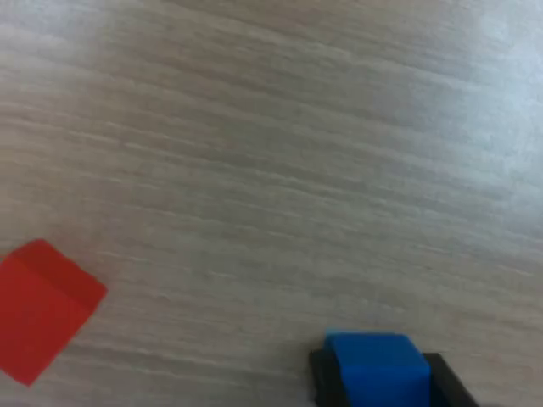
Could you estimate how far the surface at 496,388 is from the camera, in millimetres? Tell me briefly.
From the viewpoint of this photo, the surface at 496,388 is 178 mm away.
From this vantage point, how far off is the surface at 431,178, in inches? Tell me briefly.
In this image, the depth of the surface at 431,178 is roughly 6.6 in.
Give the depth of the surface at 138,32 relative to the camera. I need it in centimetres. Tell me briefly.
Looking through the camera, the surface at 138,32 is about 15.2 cm away.
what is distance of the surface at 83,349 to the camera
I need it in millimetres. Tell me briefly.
From the lens, the surface at 83,349 is about 159 mm away.
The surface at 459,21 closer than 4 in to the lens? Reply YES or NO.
NO
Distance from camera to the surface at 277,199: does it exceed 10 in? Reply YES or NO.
NO
